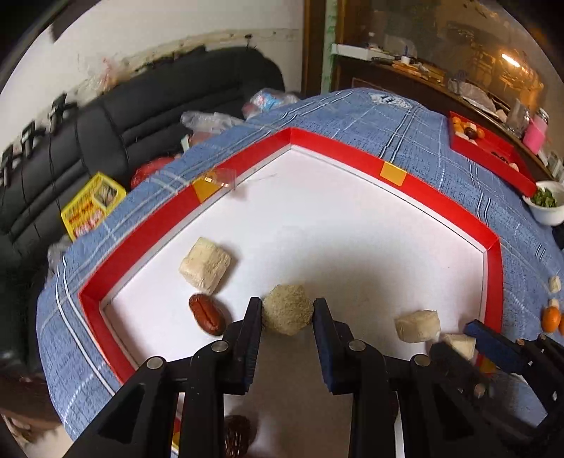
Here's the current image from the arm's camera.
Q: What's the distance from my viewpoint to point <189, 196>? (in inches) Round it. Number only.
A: 6
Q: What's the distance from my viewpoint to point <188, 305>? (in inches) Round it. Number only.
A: 5
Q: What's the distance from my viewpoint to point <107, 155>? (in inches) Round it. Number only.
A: 23
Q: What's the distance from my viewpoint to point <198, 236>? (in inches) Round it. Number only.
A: 6
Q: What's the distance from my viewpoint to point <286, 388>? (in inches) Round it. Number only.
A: 4
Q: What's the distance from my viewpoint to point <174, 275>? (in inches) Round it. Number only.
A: 5
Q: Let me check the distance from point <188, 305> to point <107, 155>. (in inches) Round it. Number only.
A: 35
